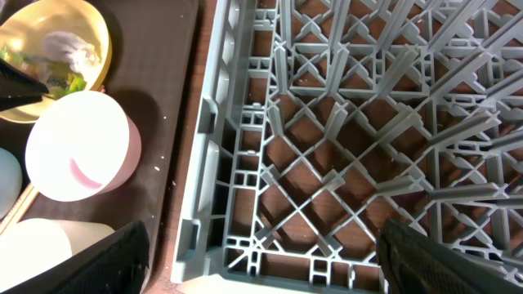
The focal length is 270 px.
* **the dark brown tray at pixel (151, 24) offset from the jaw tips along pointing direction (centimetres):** 32.8
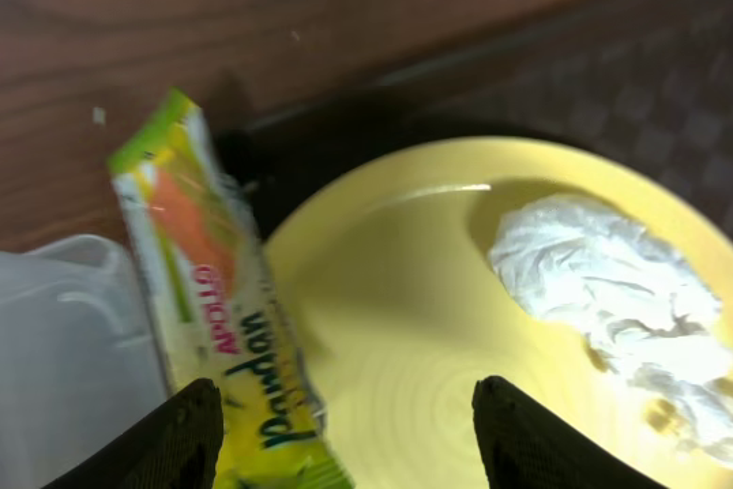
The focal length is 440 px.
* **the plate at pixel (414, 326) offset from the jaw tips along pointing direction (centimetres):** 6.4
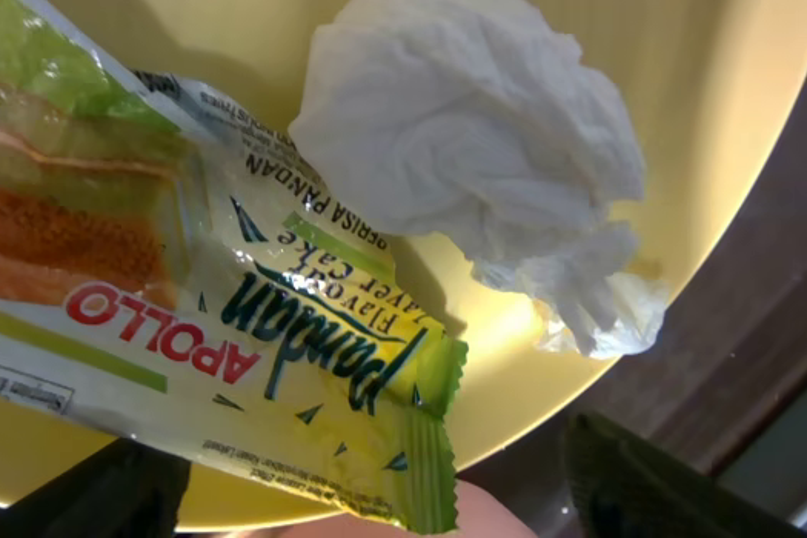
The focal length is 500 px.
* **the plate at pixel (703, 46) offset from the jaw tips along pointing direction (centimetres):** 4.2
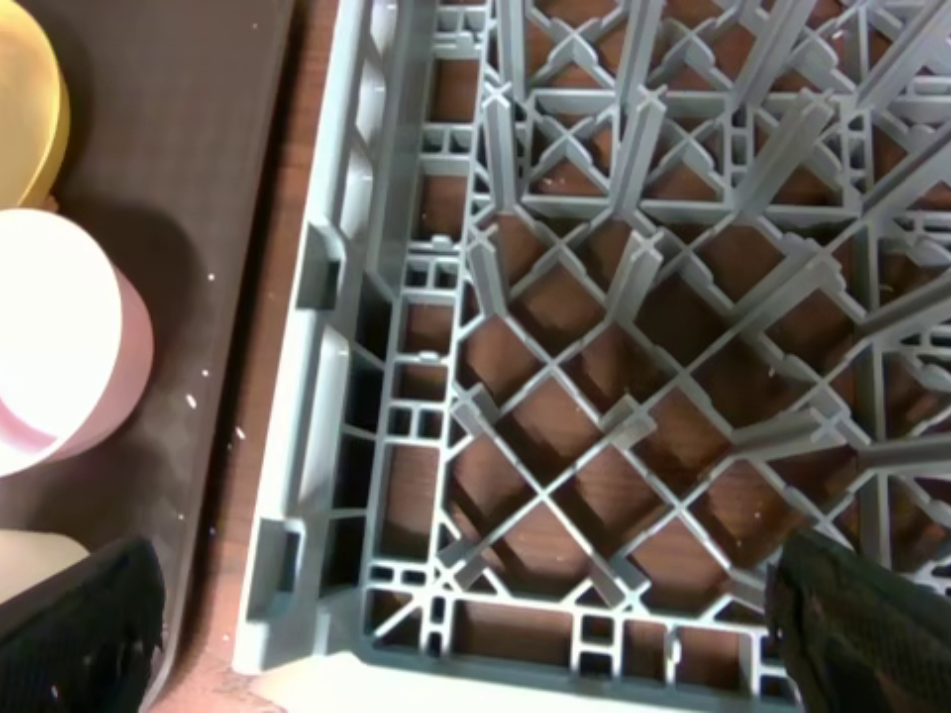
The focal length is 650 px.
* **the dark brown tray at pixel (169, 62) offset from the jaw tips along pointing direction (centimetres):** 31.8
